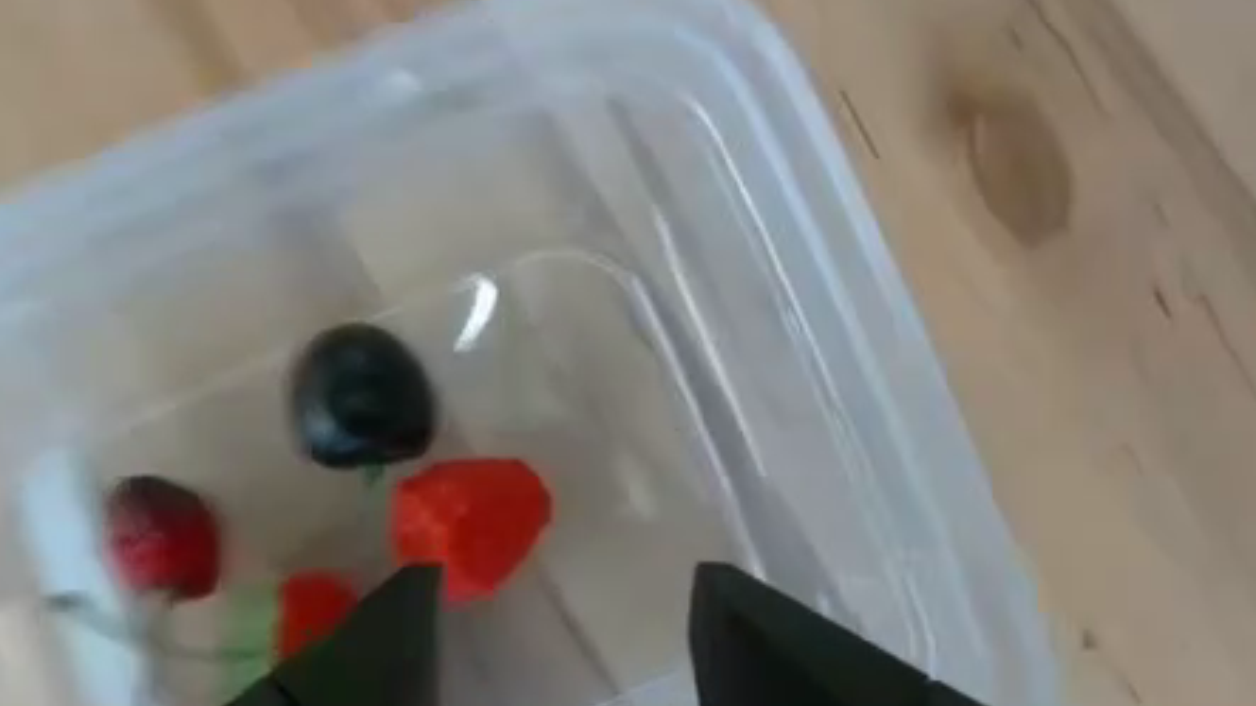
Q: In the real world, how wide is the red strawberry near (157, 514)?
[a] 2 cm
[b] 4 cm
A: [a]
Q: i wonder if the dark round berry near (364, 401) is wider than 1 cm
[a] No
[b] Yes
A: [b]
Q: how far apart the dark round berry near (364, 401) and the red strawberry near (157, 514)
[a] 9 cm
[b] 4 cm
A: [b]
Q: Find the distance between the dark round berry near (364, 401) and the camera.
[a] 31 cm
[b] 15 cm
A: [b]
